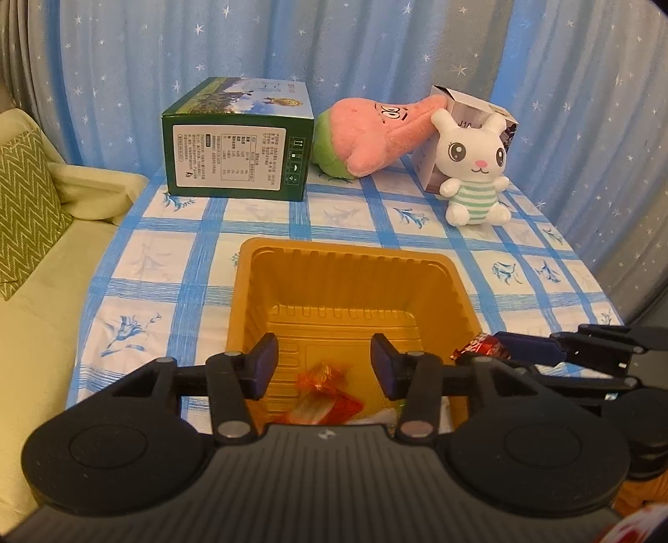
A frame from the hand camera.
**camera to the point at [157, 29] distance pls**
It's 21.8 inches away.

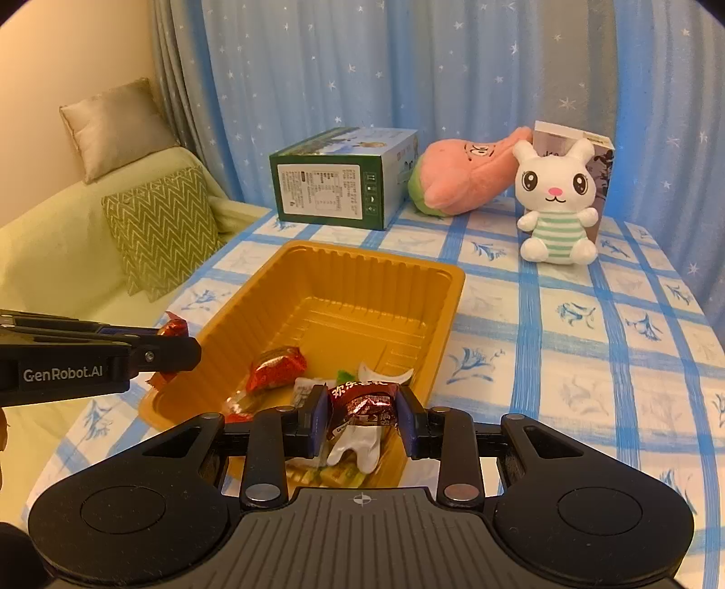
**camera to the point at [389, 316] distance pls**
It's 15.2 inches away.

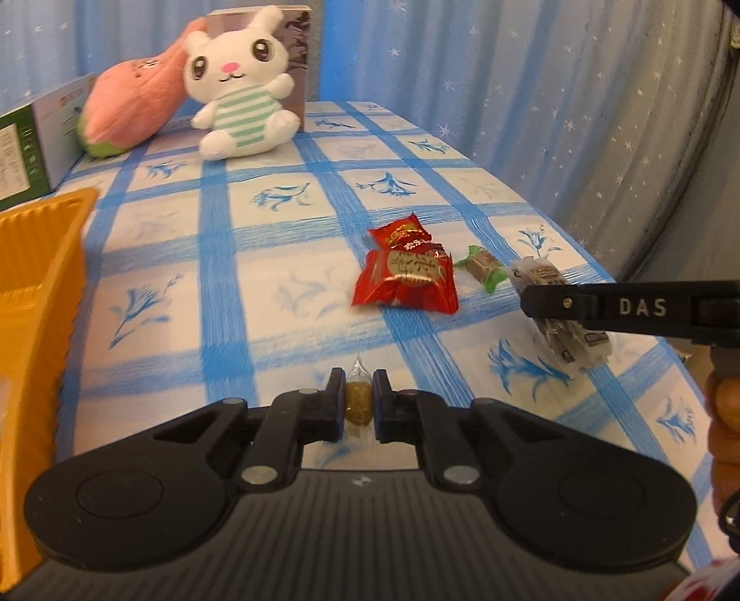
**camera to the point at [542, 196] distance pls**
It's 33.4 inches away.

